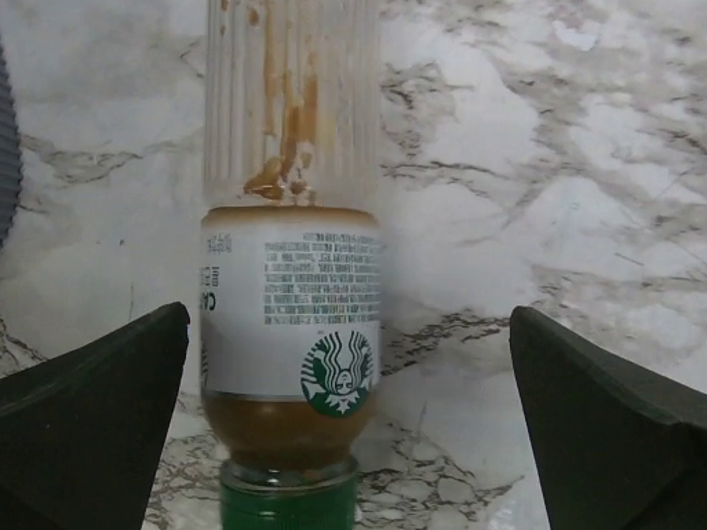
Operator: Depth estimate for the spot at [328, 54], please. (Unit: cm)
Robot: It's 15.0 cm away.
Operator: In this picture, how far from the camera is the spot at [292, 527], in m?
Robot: Close to 0.142 m.
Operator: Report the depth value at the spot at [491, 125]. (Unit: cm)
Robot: The spot at [491, 125] sits about 18.3 cm away.
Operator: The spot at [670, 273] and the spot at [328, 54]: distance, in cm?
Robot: That's roughly 13.0 cm.
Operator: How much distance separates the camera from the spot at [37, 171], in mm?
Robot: I'd estimate 205 mm.
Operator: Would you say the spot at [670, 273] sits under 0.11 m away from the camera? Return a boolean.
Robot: false
